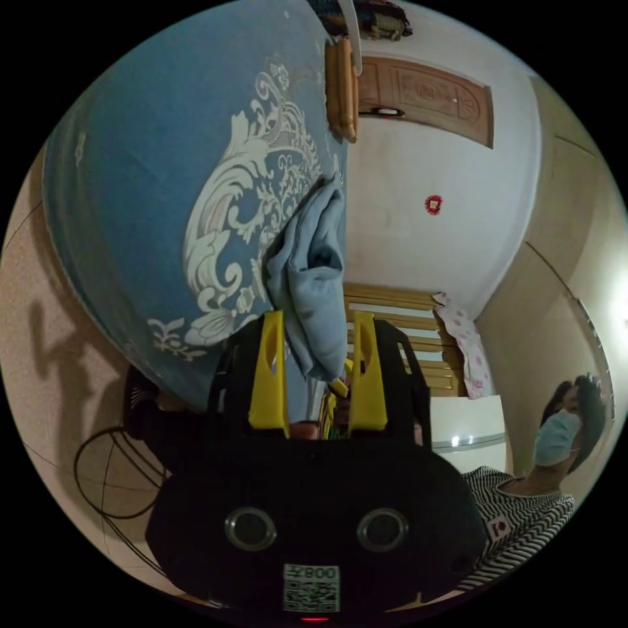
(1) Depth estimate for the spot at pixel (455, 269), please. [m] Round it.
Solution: 2.42 m.
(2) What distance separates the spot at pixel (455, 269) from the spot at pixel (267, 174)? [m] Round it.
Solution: 3.33 m.
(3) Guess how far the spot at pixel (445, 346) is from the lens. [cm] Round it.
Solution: 221 cm.
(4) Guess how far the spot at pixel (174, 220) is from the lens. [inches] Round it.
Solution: 3 in.
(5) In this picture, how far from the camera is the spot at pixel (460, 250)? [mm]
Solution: 2172 mm.
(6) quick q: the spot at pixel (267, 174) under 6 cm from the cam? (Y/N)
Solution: N.
